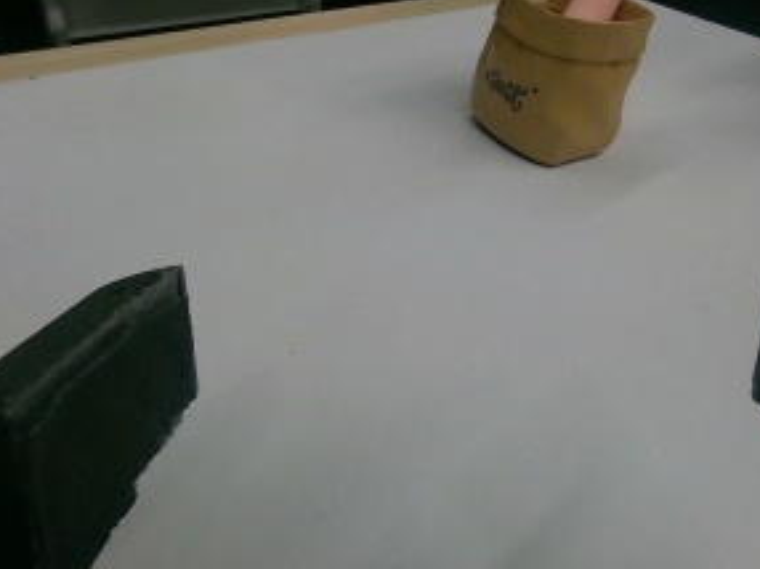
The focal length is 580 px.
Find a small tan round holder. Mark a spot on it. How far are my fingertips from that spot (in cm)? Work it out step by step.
Where the fingertips would meet: at (471, 288), depth: about 11.4 cm
Small tan round holder: at (556, 62), depth: about 27.6 cm
Forward = object depth - fingertip depth = 27.6 - 11.4 = 16.2 cm
Right of the fingertips: about 5.5 cm
Down from the fingertips: about -9.7 cm
Distance = sqrt(forward^2 + right^2 + down^2) = sqrt(16.2^2 + 5.5^2 + (-9.7)^2) = 19.7 cm
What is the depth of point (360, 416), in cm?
17.5
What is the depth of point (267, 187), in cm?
26.3
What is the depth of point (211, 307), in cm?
20.2
